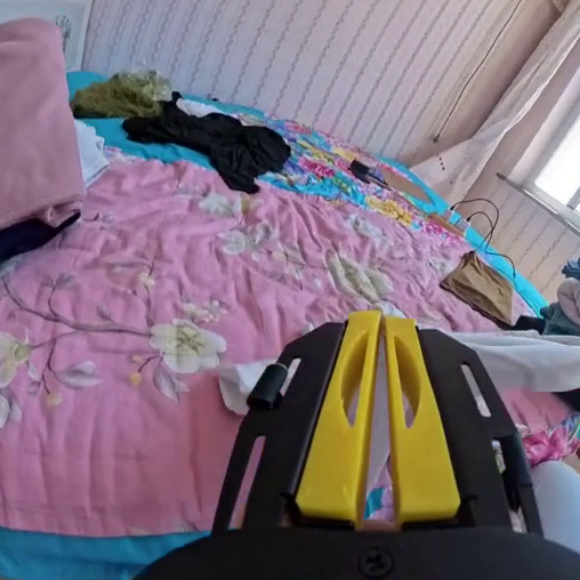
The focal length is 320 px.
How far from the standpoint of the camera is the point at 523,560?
3.3cm

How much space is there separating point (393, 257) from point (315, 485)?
98.1cm

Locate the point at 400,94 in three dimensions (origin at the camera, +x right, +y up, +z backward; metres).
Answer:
(0.751, 1.542, -2.149)

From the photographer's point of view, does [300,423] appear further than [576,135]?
No

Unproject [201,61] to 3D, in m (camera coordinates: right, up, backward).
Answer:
(-0.691, 1.499, -1.878)

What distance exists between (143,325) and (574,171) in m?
2.901

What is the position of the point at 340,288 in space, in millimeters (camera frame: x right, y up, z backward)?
(121, 5, -774)

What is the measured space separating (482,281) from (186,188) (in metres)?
1.046

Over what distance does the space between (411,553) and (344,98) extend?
8.520 ft

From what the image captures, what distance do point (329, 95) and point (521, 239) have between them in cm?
182.5

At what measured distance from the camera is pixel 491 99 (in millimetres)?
2159

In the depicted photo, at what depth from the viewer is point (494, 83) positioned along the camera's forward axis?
6.767 ft

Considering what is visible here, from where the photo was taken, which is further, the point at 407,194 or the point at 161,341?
the point at 407,194

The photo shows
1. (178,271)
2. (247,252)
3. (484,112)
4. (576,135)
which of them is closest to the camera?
(178,271)

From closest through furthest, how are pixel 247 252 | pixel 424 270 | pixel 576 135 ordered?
pixel 247 252
pixel 424 270
pixel 576 135

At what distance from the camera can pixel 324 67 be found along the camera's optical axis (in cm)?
200.4

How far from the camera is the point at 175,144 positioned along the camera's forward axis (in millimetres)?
1132

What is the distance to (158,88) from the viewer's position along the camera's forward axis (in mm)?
1370

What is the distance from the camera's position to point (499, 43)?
1.821 m

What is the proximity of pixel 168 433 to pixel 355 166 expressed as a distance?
164.2cm

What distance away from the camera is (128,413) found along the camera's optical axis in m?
0.382

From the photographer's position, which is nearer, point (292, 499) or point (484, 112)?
point (292, 499)

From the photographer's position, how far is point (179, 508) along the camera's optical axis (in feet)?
1.046
